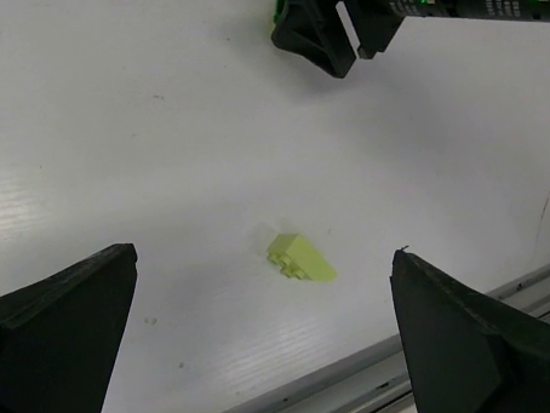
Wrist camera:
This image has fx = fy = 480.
Prompt: How far is the spot at (425, 389) from where the picture was taken, in centimeters?
Response: 11.3 centimeters

Prompt: Is the spot at (119, 298) at a shallower depth than the spot at (309, 202)?
Response: yes

Prompt: What's the camera depth reading for the spot at (160, 262), in centimeters?
Response: 34.0 centimeters

Prompt: How far is the spot at (221, 62) from me, looking through this camera, in centimeters?
Response: 37.3 centimeters

Prompt: In this picture, how far from the camera is the spot at (493, 330), in centimeters?
Response: 8.2 centimeters

Prompt: Say the depth of the spot at (519, 51). I need it in centimeters.
Response: 55.9 centimeters

Prompt: Roughly how far is the spot at (425, 389) from the spot at (493, 330) in the actual scene, in centimeters?
Response: 3.8 centimeters

